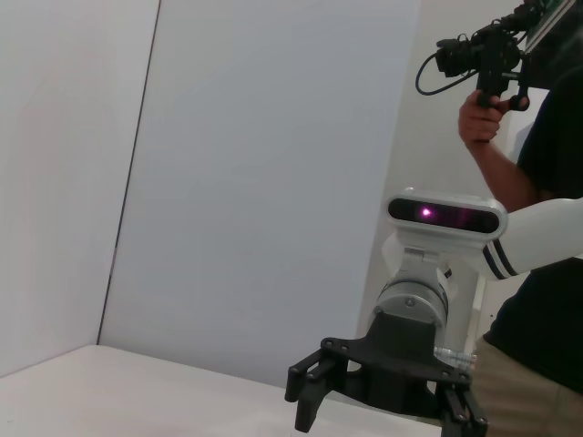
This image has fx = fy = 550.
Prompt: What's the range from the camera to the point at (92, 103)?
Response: 0.707 m

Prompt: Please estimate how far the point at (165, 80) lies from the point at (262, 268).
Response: 0.315 m

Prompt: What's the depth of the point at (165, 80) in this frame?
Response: 0.828 m

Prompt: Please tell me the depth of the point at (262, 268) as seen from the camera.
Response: 0.827 m

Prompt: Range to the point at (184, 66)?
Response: 0.824 m

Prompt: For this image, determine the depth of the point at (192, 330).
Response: 0.839 m

